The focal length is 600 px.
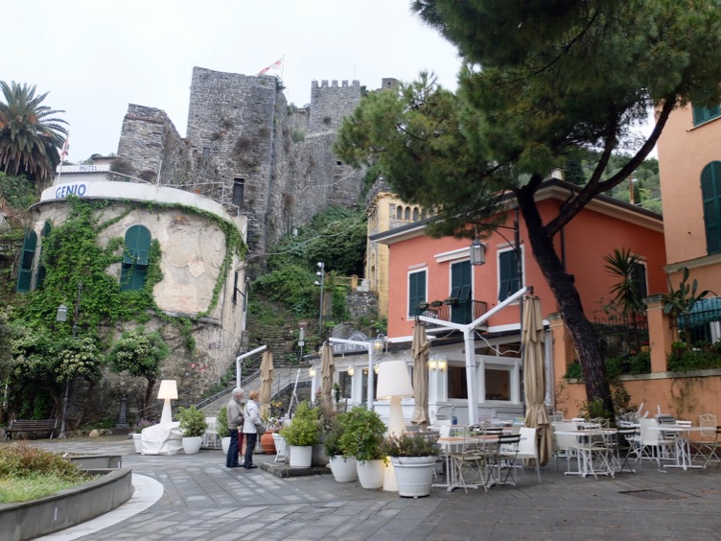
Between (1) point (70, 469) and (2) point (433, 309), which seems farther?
(2) point (433, 309)

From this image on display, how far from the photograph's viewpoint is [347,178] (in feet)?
161

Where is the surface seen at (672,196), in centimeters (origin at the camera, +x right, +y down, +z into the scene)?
(718, -171, 1373)

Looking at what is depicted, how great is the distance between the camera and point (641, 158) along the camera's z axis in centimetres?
1015

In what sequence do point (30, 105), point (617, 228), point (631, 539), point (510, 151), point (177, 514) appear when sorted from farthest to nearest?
point (30, 105)
point (617, 228)
point (510, 151)
point (177, 514)
point (631, 539)

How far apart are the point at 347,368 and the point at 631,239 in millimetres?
9104

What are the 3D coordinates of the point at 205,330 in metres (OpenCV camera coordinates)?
(-5.43, 2.10, 21.08)

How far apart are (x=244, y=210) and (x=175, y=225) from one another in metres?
14.1

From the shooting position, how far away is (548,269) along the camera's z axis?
35.3 ft

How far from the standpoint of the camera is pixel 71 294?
766 inches

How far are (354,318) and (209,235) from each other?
10.6m

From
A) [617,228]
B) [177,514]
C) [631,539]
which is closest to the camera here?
[631,539]

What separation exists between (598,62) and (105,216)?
17.5 m

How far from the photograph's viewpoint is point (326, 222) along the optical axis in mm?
42958

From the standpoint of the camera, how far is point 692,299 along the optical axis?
10593mm

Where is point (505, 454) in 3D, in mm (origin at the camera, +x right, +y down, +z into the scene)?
(1832, 2315, 7540)

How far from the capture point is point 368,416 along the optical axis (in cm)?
738

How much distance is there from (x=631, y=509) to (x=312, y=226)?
124 ft

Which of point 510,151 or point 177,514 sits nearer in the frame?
point 177,514

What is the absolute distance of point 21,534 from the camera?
4815 mm

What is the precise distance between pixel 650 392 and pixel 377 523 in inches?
300

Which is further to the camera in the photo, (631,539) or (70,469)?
(70,469)

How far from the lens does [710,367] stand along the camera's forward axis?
9.87 m
